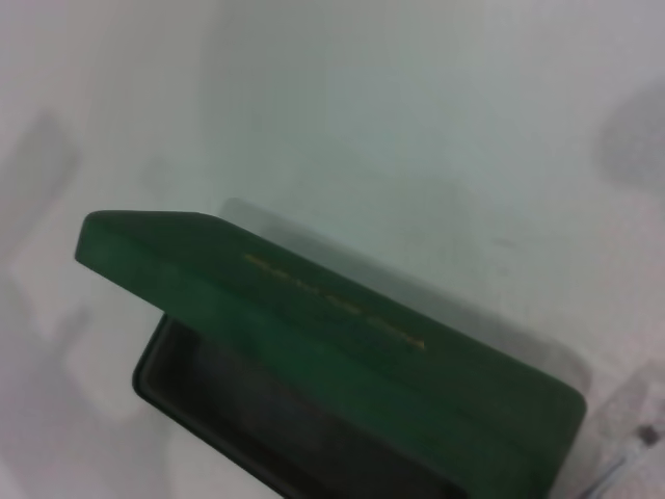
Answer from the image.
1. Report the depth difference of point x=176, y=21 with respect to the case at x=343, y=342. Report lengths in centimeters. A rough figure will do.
~14 centimeters
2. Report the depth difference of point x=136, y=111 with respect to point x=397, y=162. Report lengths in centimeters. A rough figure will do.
~6 centimeters
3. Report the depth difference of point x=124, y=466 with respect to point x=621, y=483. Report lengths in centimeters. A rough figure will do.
~7 centimeters
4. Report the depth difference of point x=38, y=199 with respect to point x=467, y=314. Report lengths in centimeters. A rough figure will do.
~9 centimeters
